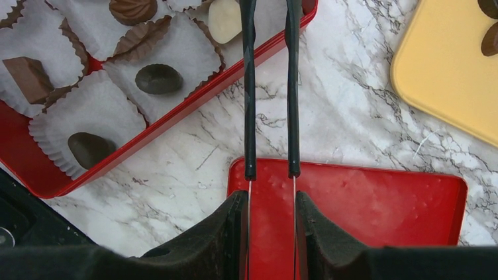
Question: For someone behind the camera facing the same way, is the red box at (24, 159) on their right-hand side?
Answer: no

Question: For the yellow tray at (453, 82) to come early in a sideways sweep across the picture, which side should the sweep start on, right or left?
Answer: right

